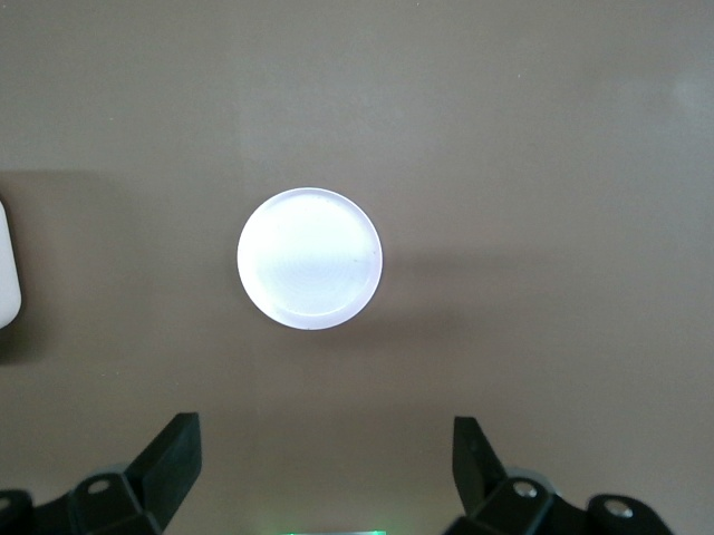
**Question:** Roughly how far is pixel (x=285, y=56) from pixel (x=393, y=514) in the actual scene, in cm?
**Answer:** ~65.9 centimeters

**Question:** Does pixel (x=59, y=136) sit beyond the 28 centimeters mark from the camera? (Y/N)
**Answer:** Y

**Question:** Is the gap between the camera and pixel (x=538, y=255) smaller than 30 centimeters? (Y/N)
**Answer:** N

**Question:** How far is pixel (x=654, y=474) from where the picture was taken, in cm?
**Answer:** Roughly 64.1 centimeters from the viewpoint.

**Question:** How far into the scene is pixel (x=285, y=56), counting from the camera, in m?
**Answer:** Roughly 0.521 meters from the viewpoint.

